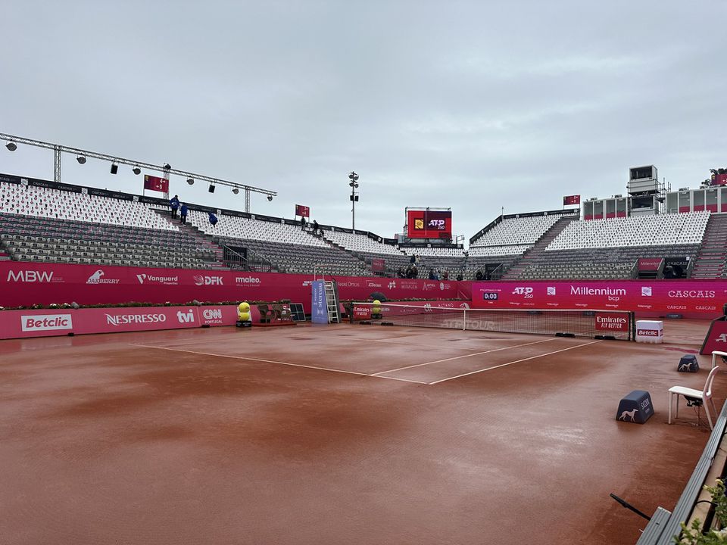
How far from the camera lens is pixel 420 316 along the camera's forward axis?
116 ft

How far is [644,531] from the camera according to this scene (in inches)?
128

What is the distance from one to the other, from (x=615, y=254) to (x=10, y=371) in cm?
4856

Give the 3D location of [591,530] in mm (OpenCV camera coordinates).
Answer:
(1988, 2245, 3973)

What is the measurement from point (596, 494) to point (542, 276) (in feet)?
142

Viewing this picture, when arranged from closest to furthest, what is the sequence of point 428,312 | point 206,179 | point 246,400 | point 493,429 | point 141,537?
point 141,537, point 493,429, point 246,400, point 428,312, point 206,179

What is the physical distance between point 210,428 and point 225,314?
68.6 ft

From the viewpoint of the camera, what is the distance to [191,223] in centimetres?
4134

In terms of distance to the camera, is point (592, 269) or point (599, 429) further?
point (592, 269)

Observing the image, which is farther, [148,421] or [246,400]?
[246,400]

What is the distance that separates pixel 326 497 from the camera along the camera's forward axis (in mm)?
4527

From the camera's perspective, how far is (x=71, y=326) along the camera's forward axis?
2020 centimetres

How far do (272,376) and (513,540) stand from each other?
774cm

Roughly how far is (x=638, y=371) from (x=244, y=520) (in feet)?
37.5

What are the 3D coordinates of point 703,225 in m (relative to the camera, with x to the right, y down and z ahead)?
(33.68, -4.61, 45.16)

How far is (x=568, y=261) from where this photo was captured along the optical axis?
157 feet

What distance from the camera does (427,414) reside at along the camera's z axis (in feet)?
24.7

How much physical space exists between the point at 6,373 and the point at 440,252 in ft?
178

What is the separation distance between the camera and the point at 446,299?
4459cm

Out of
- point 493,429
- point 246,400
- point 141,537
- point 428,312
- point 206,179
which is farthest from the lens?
point 206,179

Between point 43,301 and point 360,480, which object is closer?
point 360,480

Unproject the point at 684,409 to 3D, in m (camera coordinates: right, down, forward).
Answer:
(5.78, 2.48, 8.22)

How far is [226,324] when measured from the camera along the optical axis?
2664 cm
